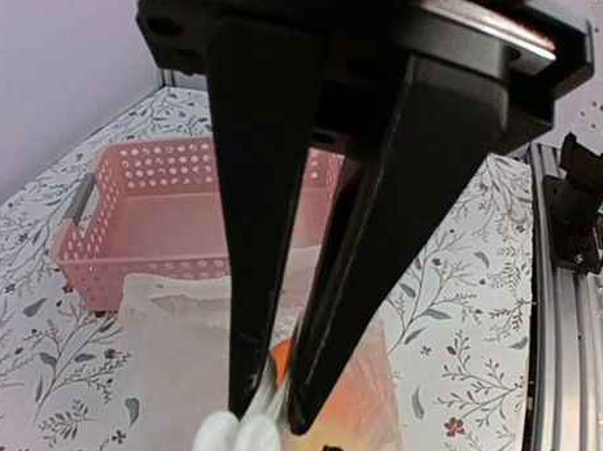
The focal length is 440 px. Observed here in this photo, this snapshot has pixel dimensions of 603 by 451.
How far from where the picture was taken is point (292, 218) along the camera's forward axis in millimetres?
76

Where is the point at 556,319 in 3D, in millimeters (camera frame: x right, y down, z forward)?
(275, 99, 414)

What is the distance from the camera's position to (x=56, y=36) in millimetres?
584

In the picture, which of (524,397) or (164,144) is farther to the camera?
(164,144)

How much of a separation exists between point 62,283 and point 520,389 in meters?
0.486

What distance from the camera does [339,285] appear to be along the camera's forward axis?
0.080 metres

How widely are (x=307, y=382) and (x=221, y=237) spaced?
0.425 m

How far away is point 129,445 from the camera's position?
311 mm

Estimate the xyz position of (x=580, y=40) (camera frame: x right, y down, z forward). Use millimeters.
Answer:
(60, -40, 77)

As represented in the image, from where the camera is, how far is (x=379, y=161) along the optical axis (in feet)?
0.241

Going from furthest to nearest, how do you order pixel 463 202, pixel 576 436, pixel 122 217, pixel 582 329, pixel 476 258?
pixel 463 202, pixel 122 217, pixel 476 258, pixel 582 329, pixel 576 436

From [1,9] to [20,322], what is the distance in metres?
0.433

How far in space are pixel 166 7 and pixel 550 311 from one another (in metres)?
0.476

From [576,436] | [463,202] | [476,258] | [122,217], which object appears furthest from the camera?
[463,202]

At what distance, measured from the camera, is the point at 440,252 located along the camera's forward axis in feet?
1.610

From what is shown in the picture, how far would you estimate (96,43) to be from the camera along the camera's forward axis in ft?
2.208

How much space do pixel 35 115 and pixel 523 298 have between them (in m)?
0.720

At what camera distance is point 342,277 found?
0.079 meters

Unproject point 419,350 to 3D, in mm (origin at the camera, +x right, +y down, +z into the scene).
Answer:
(110, 116, 391)

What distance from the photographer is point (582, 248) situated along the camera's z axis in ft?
1.582

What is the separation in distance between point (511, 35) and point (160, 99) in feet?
2.673

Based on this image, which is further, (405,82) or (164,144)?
(164,144)

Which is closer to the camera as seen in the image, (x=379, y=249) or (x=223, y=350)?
(x=379, y=249)
